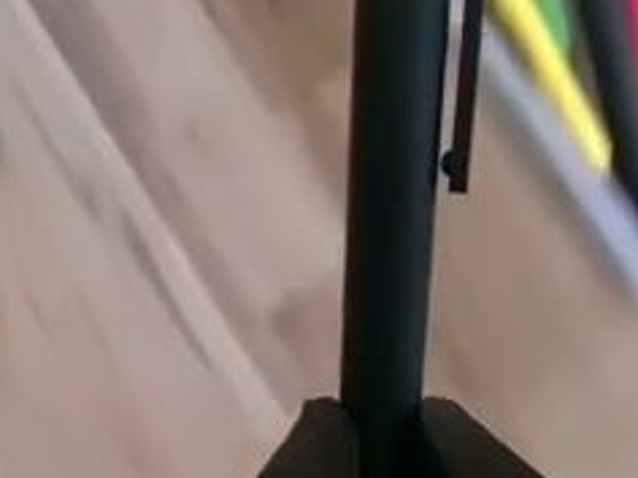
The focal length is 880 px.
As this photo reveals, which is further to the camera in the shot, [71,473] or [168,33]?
[168,33]

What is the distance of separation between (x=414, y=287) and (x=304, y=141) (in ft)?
0.547

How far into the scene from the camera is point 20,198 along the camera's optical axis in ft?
0.849

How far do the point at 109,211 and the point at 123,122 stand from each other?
0.090ft

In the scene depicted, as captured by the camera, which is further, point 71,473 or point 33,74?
point 33,74

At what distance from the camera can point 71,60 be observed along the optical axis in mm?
266

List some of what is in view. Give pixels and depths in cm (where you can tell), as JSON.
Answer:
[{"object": "black pen", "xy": [396, 117], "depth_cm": 9.4}, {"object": "clip", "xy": [471, 66]}, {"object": "shaft", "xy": [385, 395], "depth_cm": 9.8}]

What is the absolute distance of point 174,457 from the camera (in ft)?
0.803

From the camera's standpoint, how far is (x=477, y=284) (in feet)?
0.827

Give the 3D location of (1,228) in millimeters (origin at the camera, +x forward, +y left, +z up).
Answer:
(257, 95, 3)

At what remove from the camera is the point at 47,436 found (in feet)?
0.808

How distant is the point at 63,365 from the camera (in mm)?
250

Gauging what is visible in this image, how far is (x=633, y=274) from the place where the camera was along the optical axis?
9.89 inches

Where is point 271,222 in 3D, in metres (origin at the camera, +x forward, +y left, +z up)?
(0.256, 0.014, 0.005)

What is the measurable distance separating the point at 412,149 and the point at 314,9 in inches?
7.21

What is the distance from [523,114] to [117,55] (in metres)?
0.122

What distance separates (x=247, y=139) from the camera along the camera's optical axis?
0.856 ft
